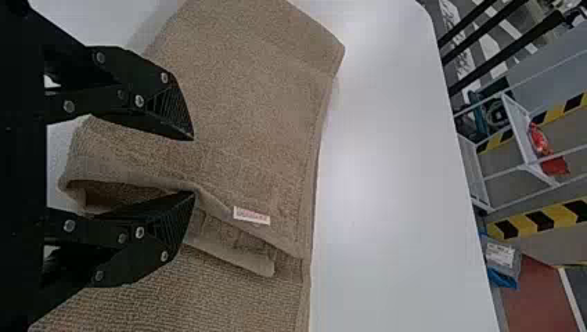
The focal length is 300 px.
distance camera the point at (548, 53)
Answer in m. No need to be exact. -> 2.07 metres.
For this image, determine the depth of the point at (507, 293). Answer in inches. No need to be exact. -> 72 inches.
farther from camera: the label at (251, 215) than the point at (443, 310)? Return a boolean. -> False
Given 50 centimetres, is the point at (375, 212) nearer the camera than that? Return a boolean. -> True
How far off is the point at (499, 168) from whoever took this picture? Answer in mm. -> 2094 millimetres.
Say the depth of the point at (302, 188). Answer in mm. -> 267 millimetres.
